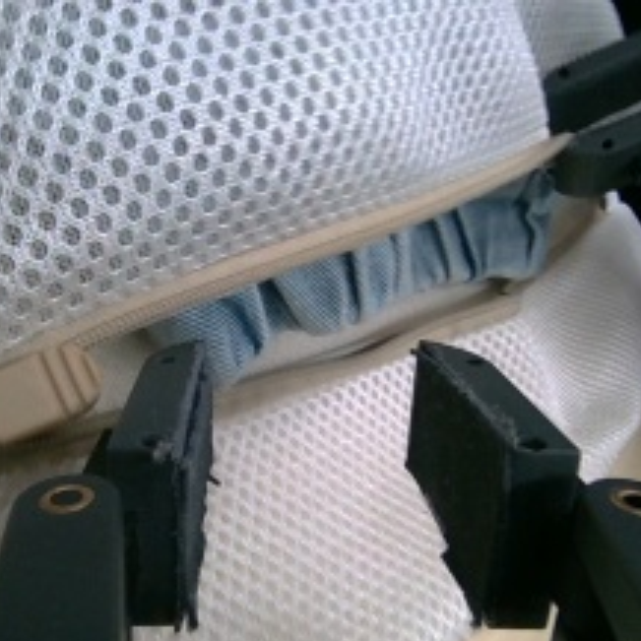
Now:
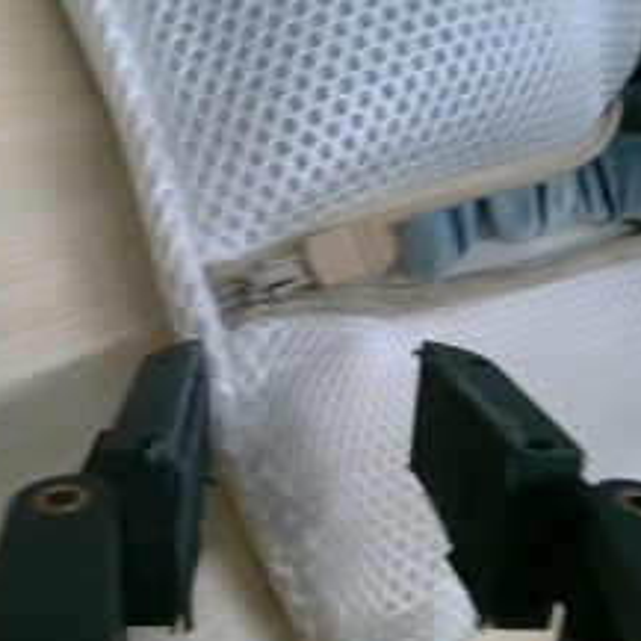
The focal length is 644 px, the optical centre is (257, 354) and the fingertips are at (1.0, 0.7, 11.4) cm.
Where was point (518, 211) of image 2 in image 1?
[319, 294]
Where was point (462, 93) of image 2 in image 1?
[226, 159]
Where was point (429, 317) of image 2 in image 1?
[222, 428]
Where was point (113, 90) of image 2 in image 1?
out of view
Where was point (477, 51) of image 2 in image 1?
[246, 110]
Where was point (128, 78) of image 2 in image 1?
out of view
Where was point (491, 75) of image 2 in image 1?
[266, 135]
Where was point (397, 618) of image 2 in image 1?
out of view
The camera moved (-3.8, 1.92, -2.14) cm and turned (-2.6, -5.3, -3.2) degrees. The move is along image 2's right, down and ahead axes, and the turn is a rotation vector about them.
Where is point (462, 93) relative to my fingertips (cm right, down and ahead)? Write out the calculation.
In image 1: (226, 159)
Lens distortion: small
Corrected for the turn = (226, 159) rotated by (2.6, 5.3, 3.2) degrees = (298, 127)
Disparity in x = 298 - 462 = -164 px
Pixels from centre = 298 - 257 = 41 px
Depth = (focal length * move right - pixels from centre * move ahead) / disparity = (644 * (-3.8) - 41 * (-2.14)) / (-164) = (-2447.2 - (-87.74)) / (-164) = -2359.46 / (-164) = 14.4 cm
Right of the camera = (x - centre x) * depth / focal length = (462 - 257) * 14.4 / 644 = 4.6 cm
Down from the camera = (y - centre y) * depth / focal length = (93 - 354) * 14.4 / 644 = -5.8 cm
From the fingertips = (right, down, depth) - fingertips = (4.6, -5.8, 14.4) - (1.0, 0.7, 11.4) = (3.6, -6.5, 3.0) cm
Would closing now pinch that exact spot? no
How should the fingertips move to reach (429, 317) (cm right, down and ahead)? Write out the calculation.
In image 1: (222, 428)
Lens distortion: small
Corrected for the turn = (222, 428) rotated by (2.6, 5.3, 3.2) degrees = (278, 398)
Disparity in x = 278 - 429 = -151 px
Pixels from centre = 278 - 257 = 21 px
Depth = (focal length * move right - pixels from centre * move ahead) / disparity = (644 * (-3.8) - 21 * (-2.14)) / (-151) = (-2447.2 - (-44.94)) / (-151) = -2402.26 / (-151) = 15.9 cm
Right of the camera = (x - centre x) * depth / focal length = (429 - 257) * 15.9 / 644 = 4.2 cm
Down from the camera = (y - centre y) * depth / focal length = (317 - 354) * 15.9 / 644 = -0.9 cm
From the fingertips = (right, down, depth) - fingertips = (4.2, -0.9, 15.9) - (1.0, 0.7, 11.4) = (3.2, -1.6, 4.5) cm
Would closing now pinch that exact spot? no
